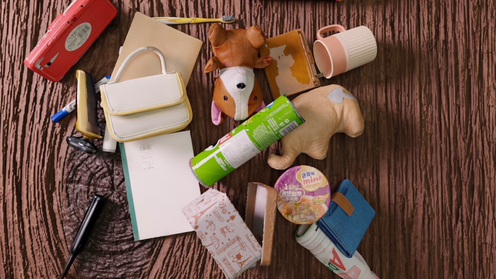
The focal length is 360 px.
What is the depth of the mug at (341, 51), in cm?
75.8
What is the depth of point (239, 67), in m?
0.651
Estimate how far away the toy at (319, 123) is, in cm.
73.5
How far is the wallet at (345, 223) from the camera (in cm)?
73.1
